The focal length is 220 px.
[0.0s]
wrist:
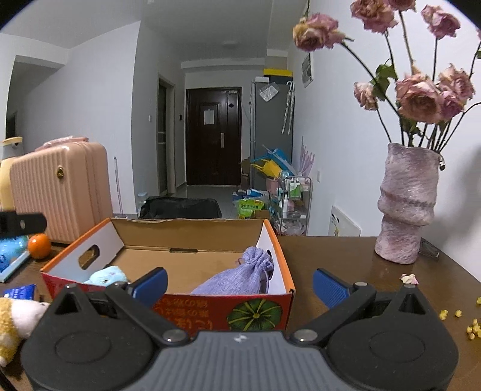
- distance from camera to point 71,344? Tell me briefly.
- The distance between the lens and point 71,344 is 0.04 m.
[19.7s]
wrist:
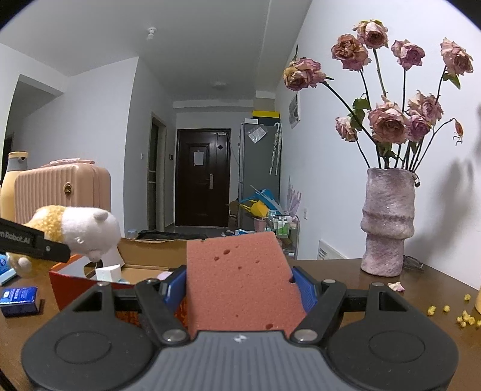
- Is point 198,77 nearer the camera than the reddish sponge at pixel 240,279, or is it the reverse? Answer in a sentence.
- Of point 198,77 and the reddish sponge at pixel 240,279, the lower depth value goes to the reddish sponge at pixel 240,279.
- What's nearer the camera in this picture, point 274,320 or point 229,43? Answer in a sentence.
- Comparing point 274,320 with point 229,43, the nearer to the camera is point 274,320.
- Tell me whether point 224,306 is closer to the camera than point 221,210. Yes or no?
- yes
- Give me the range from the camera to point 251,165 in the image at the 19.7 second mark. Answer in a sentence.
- Seen from the camera, point 251,165 in the image at the 19.7 second mark lies at a depth of 2.95 m.
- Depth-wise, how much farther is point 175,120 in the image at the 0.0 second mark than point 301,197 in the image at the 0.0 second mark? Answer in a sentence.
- The depth gap between point 301,197 in the image at the 0.0 second mark and the farther point 175,120 in the image at the 0.0 second mark is 1.91 m.
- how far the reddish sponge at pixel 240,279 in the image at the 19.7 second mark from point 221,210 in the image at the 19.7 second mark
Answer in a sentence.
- From the reddish sponge at pixel 240,279 in the image at the 19.7 second mark to point 221,210 in the image at the 19.7 second mark it is 4.70 m.
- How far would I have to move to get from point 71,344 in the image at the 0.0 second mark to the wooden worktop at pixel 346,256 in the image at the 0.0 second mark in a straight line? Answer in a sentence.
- The wooden worktop at pixel 346,256 in the image at the 0.0 second mark lies at a distance from point 71,344 in the image at the 0.0 second mark of about 0.47 m.
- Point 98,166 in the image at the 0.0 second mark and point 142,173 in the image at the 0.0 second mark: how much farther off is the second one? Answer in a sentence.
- Subtracting the depth of point 98,166 in the image at the 0.0 second mark from that of point 142,173 in the image at the 0.0 second mark gives 2.36 m.
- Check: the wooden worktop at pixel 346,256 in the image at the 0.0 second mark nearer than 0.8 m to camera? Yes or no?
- yes
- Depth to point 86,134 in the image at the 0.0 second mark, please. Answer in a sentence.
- The range from the camera to point 86,134 in the image at the 0.0 second mark is 2.31 m.
